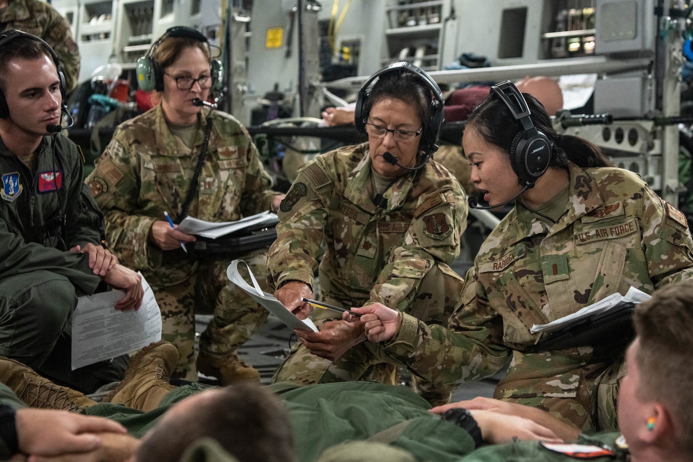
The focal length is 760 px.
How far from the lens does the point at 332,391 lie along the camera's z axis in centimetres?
163

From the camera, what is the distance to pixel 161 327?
104 inches

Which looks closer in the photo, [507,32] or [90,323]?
[90,323]

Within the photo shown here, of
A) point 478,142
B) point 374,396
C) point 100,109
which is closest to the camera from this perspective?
point 374,396

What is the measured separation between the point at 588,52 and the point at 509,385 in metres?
3.88

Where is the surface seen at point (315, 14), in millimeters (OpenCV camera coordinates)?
(-206, -1460, 5145)

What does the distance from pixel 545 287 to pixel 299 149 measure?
9.96ft

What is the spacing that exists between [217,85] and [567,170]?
1.88 m

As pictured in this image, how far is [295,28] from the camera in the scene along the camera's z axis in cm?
673

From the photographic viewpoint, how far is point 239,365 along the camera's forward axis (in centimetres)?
309

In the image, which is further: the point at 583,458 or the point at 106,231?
the point at 106,231

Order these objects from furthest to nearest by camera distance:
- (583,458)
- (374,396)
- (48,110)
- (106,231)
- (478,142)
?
1. (106,231)
2. (48,110)
3. (478,142)
4. (374,396)
5. (583,458)

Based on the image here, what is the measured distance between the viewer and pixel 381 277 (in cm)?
232

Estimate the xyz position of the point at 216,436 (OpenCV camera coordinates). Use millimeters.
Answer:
(-152, 240, 890)

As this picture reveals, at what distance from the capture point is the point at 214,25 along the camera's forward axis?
16.8ft

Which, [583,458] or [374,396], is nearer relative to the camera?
[583,458]

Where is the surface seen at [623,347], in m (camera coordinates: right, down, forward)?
(0.67, 0.28, 1.83)

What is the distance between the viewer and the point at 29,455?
49.8 inches

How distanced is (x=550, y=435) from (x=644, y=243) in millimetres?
610

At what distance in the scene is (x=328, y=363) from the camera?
2.38 m

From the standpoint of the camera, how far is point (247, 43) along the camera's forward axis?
282 inches

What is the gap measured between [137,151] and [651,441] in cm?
241

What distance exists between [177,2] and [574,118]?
215 inches
